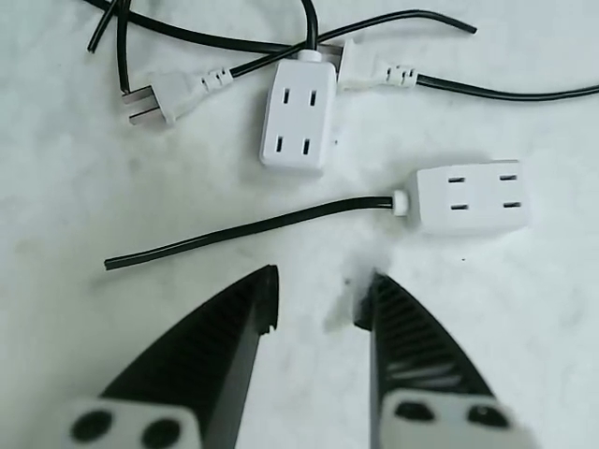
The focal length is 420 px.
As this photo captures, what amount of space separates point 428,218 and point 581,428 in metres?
0.110

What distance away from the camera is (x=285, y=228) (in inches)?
7.70

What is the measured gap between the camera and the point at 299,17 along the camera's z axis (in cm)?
21.7

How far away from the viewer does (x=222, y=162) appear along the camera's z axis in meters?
0.202

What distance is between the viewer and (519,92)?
0.207 m

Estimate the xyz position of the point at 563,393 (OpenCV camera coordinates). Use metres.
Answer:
(0.109, 0.072, 0.180)

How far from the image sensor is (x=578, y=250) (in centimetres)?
19.2

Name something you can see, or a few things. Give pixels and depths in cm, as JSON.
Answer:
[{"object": "corded socket", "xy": [468, 198], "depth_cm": 17.6}]

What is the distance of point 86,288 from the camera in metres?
0.191

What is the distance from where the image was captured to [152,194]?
0.654 ft

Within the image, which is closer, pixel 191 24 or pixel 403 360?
pixel 403 360

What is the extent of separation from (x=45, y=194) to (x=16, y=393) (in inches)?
3.53

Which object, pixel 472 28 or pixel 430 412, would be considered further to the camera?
pixel 472 28

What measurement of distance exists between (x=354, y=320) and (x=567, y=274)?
98 mm

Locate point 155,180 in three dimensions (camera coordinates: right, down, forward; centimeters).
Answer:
(-7.2, -2.1, 20.1)

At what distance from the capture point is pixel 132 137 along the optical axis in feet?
0.673

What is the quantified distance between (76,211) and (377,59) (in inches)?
6.26

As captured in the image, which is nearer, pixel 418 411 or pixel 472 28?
pixel 418 411
